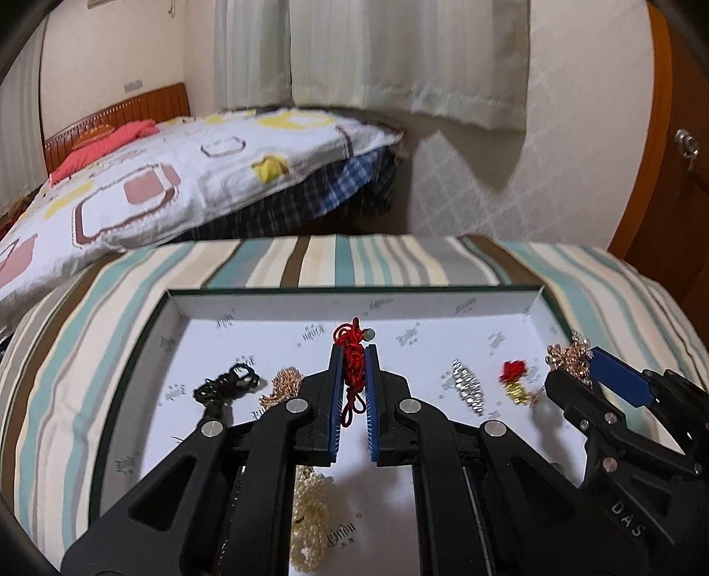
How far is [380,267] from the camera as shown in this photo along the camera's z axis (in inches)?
10.07

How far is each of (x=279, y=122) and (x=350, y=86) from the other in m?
0.246

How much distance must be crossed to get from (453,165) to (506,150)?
0.179m

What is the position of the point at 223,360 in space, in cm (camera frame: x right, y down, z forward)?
(-9.8, 5.6, 18.1)

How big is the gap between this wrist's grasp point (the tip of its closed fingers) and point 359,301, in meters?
0.076

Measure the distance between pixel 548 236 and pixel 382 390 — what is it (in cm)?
79.2

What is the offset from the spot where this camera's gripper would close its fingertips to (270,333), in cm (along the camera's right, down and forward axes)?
(-6.5, 0.2, 7.3)

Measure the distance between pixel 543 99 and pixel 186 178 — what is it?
2.830 ft

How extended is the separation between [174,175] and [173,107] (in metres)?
2.071

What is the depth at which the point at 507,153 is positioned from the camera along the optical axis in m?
0.594

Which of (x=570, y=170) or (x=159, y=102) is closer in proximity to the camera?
(x=570, y=170)

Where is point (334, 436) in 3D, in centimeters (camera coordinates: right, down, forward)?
(-0.5, 4.0, 6.5)

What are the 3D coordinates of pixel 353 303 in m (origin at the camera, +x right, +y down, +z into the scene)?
(-0.001, 0.013, 0.204)

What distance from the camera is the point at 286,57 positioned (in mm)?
799

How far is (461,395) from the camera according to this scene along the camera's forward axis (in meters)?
0.167

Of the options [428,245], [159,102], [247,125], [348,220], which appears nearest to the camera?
[428,245]

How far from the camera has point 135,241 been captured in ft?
1.174

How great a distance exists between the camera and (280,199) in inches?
24.08

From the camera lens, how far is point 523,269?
0.274 metres

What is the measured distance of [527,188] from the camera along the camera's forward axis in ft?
1.993

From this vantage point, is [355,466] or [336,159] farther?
[336,159]

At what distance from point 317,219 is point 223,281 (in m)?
0.485

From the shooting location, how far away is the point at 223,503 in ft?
0.142

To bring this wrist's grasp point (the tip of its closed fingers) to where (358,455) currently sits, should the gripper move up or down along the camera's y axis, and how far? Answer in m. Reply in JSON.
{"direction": "down", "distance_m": 0.065}

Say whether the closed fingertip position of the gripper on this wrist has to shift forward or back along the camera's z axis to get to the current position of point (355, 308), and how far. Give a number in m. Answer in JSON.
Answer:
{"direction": "forward", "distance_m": 0.077}

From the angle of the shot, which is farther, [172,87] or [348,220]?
[172,87]

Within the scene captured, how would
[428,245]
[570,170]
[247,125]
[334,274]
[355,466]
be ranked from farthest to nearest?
[247,125] → [570,170] → [428,245] → [334,274] → [355,466]
